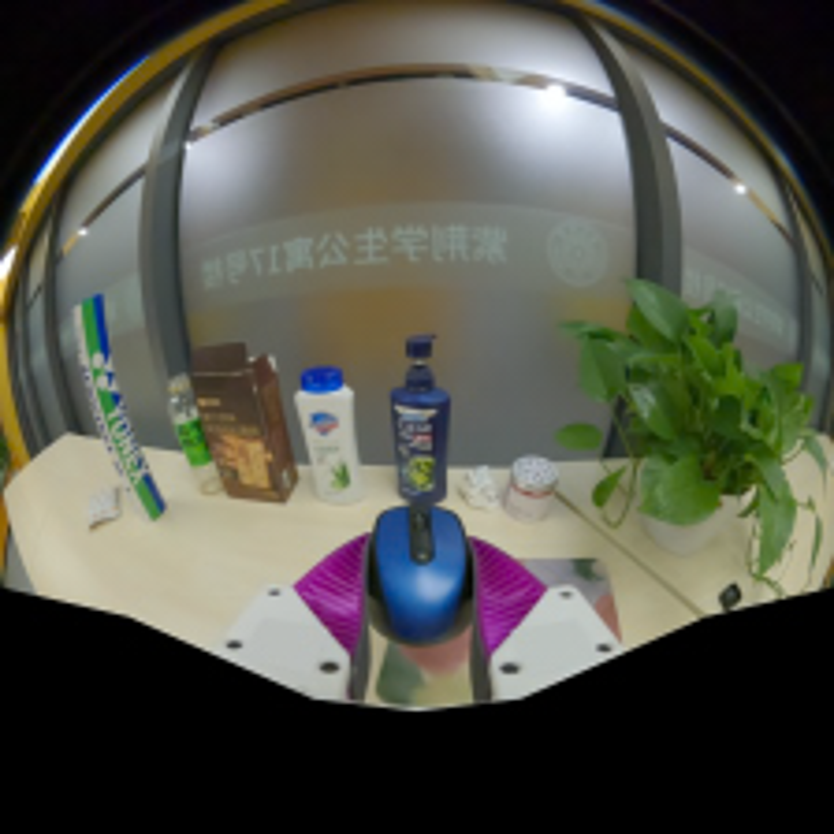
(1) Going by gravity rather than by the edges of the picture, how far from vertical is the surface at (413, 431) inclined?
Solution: 1°
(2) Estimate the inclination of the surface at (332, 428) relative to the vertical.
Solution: 1°
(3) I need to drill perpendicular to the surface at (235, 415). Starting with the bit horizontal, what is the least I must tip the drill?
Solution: 1°
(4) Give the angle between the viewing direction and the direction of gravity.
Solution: 63°
